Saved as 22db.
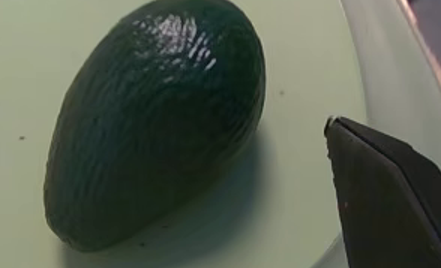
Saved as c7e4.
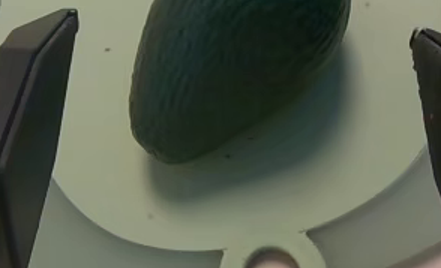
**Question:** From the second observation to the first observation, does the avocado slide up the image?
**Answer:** No.

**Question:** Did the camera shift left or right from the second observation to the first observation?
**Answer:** Right.

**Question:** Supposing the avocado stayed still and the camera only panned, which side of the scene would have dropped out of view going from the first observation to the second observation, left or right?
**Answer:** Right.

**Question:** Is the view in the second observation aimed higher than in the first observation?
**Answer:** No.

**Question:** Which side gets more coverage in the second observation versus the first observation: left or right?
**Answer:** Left.

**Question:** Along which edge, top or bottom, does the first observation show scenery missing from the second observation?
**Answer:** Top.

